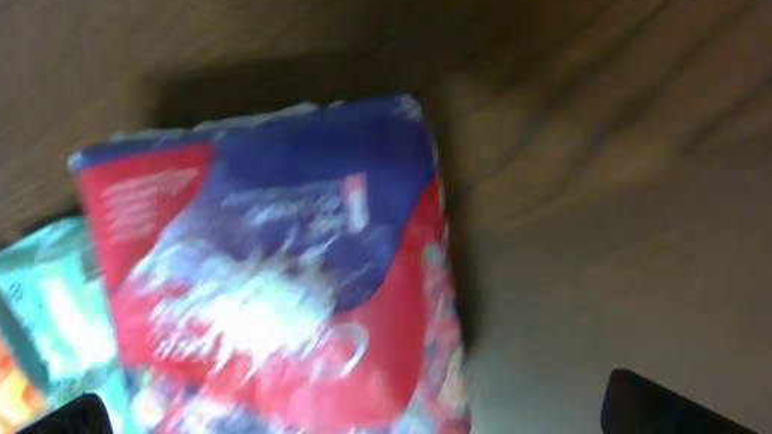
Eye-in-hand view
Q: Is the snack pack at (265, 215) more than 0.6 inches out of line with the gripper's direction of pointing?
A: Yep
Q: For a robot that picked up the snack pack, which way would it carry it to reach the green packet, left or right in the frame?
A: left
